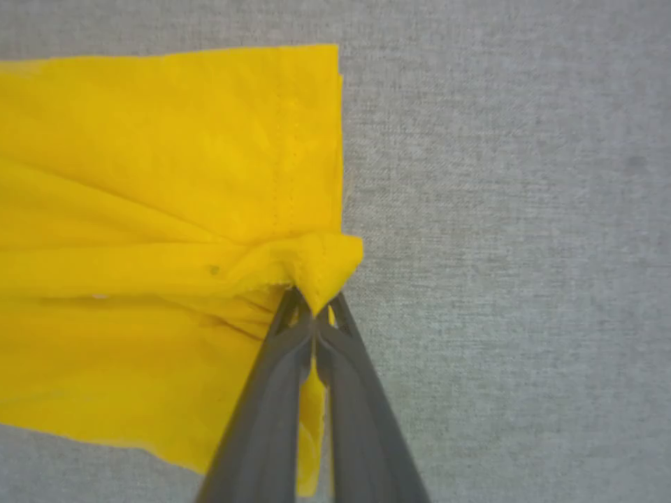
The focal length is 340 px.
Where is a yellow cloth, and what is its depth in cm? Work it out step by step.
Location: (92, 226)
Endpoints: (99, 57), (110, 444)
Span in the image = √((110 - 99)² + (444 - 57)²) = 387 px
Real span ≈ 11.6 cm
Distance = focal length · real span / span in the image = 340 · 11.6 / 387 = 10.2 cm
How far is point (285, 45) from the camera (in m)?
0.10
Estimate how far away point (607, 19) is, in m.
0.11
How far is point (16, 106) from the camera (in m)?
0.10
